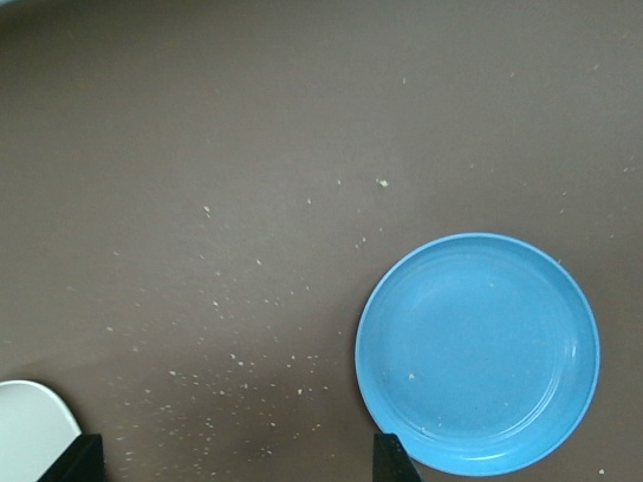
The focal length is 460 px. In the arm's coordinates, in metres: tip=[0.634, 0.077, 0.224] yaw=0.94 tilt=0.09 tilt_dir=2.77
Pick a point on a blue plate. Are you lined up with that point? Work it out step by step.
Blue plate: pixel (479, 351)
Spot straight below the gripper: (264, 343)
Error right in the picture ~ 0.182 m
Error up in the picture ~ -0.009 m
Picture right, in the arm's axes = (cos(yaw), sin(yaw)) = (cos(0.94), sin(0.94)) = (0.590, 0.808)
Picture up, in the arm's axes = (-sin(yaw), cos(yaw)) = (-0.808, 0.590)
Move = error right * picture right + error up * picture up = 0.182 * (0.590, 0.808) + (-0.009) * (-0.808, 0.590) = (0.115, 0.142) m
New position = tip + move = (0.634, 0.077) + (0.115, 0.142) = (0.749, 0.219) m
Distance to move = sqrt(0.115**2 + 0.142**2) = 0.183 m
Lined up (within 0.02 m)? 0.183 >= 0.02, so no
